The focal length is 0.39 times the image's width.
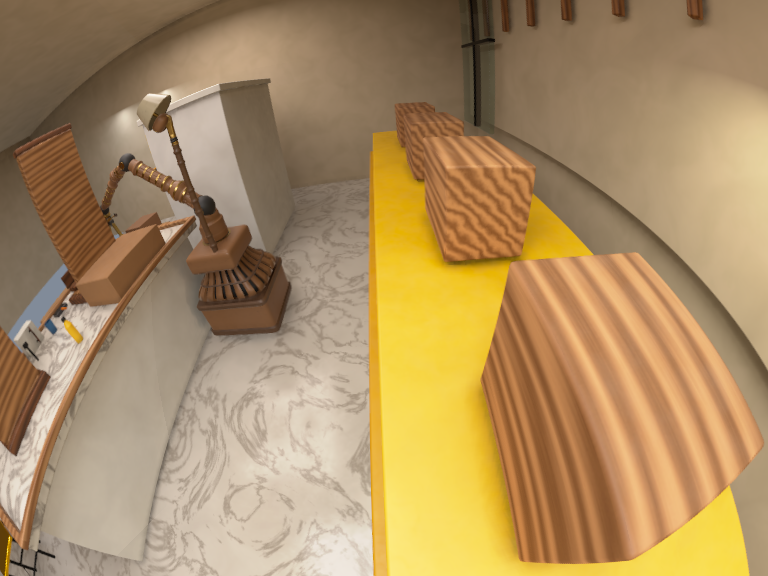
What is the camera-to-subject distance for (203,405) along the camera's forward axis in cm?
155.3

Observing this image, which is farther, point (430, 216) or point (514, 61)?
point (514, 61)

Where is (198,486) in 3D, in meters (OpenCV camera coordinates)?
(-1.018, 1.090, 1.142)

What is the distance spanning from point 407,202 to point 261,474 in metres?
1.514

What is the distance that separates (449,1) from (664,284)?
170.43 inches

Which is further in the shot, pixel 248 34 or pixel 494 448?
pixel 248 34

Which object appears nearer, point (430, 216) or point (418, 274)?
point (418, 274)

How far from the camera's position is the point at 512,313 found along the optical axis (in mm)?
364

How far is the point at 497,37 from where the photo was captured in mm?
2061

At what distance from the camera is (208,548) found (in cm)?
87.8

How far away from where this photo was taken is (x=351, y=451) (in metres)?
1.331

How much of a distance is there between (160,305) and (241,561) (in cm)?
154.9

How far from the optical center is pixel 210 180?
2.147m

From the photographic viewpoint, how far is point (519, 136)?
7.506ft

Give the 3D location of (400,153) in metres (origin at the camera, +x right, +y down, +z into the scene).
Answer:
(0.109, -0.892, 1.825)

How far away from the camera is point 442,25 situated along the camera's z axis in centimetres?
273.2

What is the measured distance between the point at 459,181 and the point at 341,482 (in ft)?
4.480

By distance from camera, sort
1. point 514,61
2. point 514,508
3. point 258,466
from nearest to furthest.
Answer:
point 514,508
point 258,466
point 514,61

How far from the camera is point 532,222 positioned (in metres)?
1.013

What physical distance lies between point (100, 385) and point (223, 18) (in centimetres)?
444.8

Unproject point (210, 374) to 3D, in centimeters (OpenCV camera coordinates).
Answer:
(-119.6, 59.6, 174.1)

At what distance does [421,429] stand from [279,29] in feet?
14.658

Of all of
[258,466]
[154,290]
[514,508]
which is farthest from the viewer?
[154,290]
